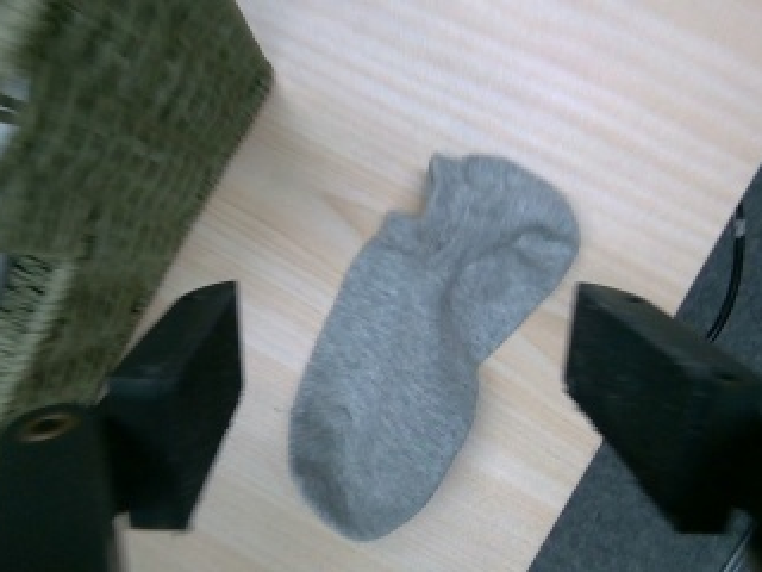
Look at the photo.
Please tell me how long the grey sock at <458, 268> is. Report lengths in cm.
Roughly 15.5cm
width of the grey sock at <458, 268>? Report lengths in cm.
Roughly 6.3cm
